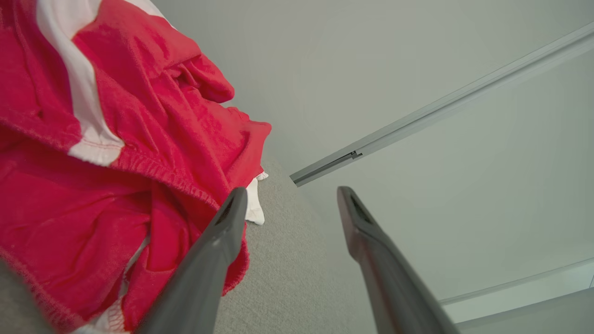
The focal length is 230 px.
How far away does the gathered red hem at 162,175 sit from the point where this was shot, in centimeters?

14cm

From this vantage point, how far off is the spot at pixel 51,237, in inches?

4in

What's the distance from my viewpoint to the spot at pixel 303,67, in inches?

24in

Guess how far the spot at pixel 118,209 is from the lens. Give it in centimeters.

14cm

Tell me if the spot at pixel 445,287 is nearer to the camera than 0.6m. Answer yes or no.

No

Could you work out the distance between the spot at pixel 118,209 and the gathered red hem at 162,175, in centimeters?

4cm

